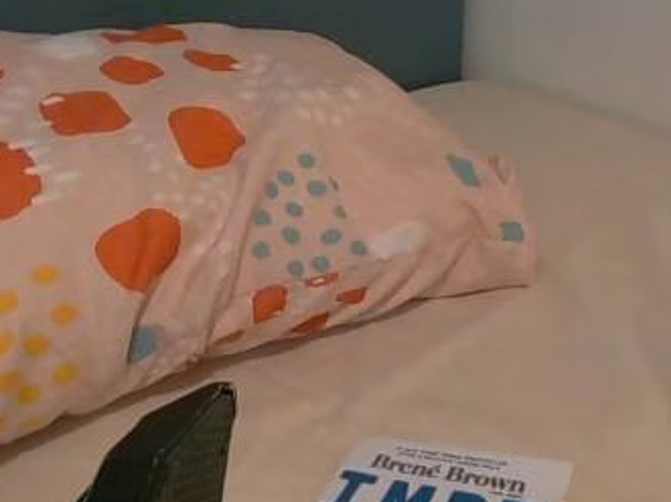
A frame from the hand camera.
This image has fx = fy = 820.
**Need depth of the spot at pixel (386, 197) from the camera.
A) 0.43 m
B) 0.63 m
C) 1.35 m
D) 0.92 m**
B

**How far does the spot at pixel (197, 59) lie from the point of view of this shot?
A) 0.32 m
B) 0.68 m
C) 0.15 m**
B

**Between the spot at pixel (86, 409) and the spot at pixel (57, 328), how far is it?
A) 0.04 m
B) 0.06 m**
B

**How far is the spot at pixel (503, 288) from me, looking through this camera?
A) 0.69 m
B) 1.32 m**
A

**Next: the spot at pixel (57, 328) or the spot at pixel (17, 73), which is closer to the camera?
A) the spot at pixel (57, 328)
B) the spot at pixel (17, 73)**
A

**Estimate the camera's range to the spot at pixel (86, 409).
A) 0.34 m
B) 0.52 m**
B

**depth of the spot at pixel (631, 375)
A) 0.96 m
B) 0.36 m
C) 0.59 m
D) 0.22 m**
C

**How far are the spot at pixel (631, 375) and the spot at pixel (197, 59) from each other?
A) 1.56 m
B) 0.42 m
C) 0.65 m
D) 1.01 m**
B

